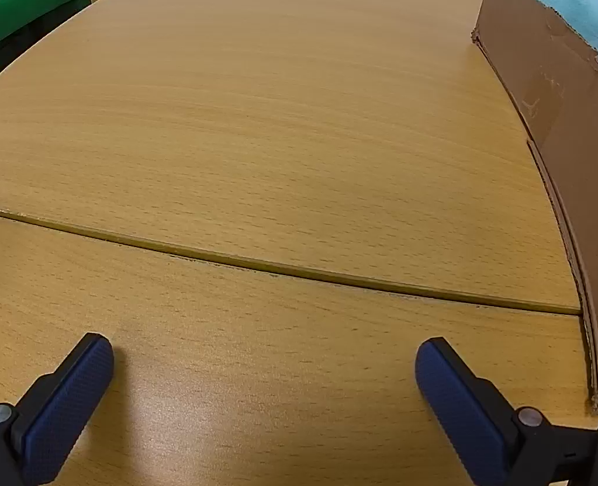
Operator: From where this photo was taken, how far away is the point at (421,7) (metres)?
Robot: 0.337
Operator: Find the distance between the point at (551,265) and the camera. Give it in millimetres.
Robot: 140
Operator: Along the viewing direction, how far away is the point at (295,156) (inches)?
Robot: 6.4
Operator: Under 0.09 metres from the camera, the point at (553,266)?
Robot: no
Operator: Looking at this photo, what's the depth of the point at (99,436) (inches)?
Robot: 3.5
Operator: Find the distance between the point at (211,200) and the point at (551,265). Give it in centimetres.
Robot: 15.9
